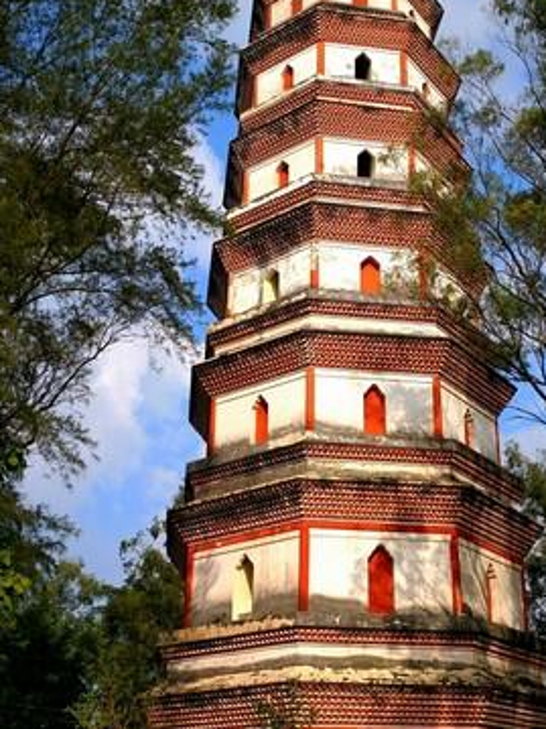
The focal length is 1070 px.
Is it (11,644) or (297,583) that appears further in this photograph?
(11,644)

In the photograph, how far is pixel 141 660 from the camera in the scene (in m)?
23.2

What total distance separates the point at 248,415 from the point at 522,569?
5.17 metres

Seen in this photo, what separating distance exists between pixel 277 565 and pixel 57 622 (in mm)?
10784

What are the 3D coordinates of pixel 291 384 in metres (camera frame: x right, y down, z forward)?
(0.29, 0.32, 16.81)

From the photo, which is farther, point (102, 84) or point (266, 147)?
point (266, 147)

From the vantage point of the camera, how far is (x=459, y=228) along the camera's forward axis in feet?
46.2

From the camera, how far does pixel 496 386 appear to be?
1810cm

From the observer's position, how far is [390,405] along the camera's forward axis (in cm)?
1659

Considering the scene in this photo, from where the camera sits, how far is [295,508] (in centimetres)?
1550

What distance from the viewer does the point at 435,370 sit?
1678 cm

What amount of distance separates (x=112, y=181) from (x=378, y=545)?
6.50 metres

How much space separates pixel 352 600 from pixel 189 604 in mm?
2809

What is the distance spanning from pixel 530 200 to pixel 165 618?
15050 millimetres

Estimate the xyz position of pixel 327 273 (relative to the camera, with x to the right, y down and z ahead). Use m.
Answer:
(0.90, -1.50, 17.68)

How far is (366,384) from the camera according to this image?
16657mm

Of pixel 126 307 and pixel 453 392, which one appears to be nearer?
pixel 126 307

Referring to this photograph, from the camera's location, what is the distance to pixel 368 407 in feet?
54.5

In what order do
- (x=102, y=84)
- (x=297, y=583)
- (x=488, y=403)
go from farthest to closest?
(x=488, y=403) → (x=297, y=583) → (x=102, y=84)

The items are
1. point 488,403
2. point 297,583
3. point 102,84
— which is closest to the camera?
point 102,84

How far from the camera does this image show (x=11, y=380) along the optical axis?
1169 cm

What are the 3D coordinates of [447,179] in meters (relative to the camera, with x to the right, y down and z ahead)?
(2.52, -2.67, 15.46)

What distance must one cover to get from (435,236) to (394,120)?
3162 mm
